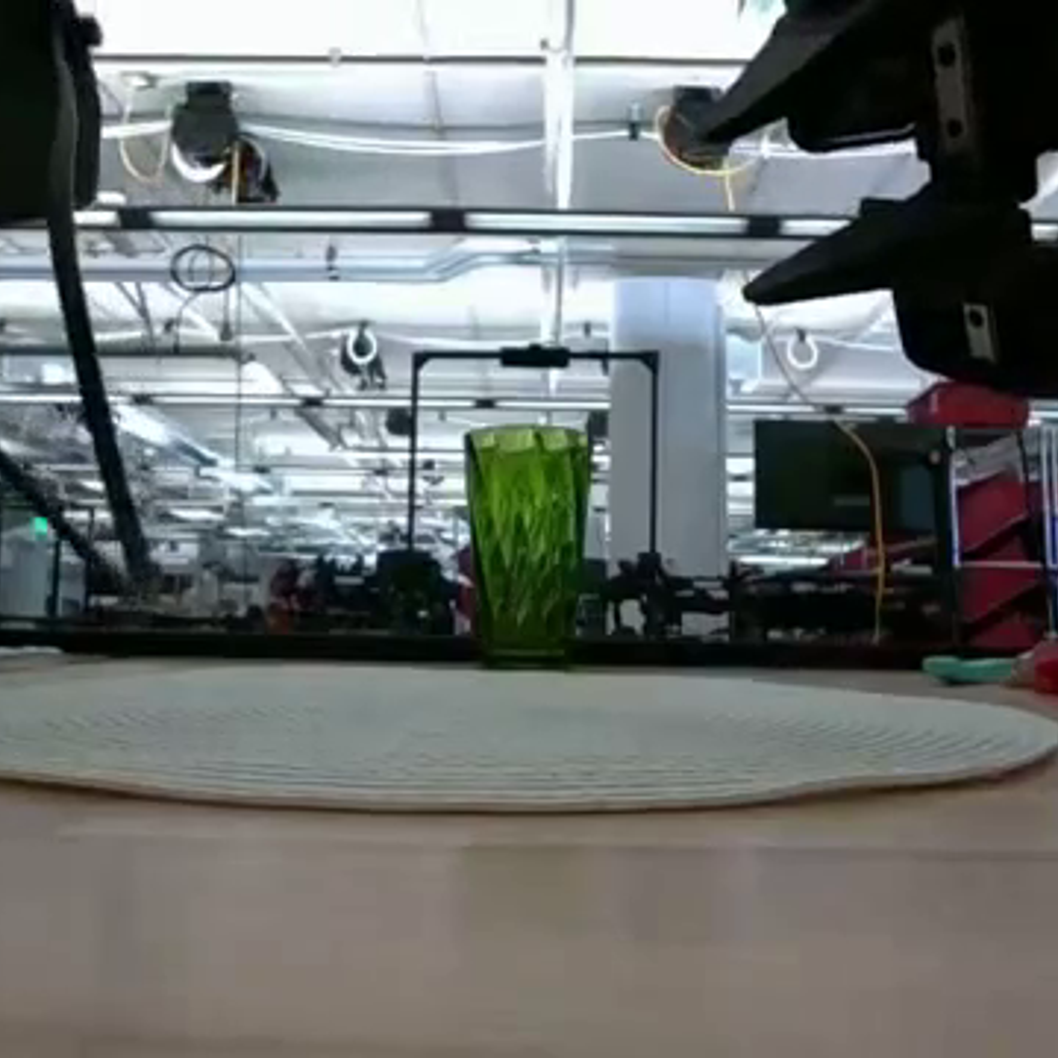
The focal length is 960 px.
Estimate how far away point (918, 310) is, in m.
0.325
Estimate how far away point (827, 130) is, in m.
0.330
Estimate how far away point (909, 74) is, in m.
0.301
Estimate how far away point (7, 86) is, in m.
0.277
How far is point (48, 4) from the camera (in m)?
0.294
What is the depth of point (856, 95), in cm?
31.6
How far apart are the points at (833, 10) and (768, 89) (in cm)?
3.6
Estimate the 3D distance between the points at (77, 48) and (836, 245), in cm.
24.4
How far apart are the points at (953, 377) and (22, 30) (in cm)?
31.0
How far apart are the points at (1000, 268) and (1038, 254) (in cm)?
3.8
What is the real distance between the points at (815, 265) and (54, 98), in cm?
23.3
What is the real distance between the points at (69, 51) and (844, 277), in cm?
24.8
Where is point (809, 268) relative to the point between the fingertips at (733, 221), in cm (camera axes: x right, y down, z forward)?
2.2, 1.0, 0.8
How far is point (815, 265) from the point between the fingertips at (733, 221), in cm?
2.7
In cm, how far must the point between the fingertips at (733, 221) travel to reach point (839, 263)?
3.1
